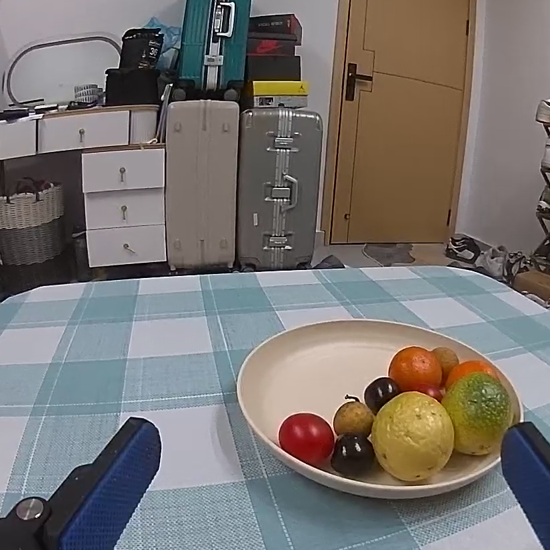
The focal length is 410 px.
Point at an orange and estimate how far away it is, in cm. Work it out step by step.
Location: (413, 368)
Opposite edges: (388, 372), (439, 363)
Apparent span = sqrt((439 - 388)^2 + (372 - 363)^2) = 52 px
Physical span: about 3.8 cm
Distance from the camera = focal length * physical span / apparent span = 410 * 3.8 / 52 = 30.0 cm
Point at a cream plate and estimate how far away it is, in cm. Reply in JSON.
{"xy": [306, 368], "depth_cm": 32.1}
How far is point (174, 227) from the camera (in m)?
1.575
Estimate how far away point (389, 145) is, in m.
2.256
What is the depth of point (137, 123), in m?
1.383
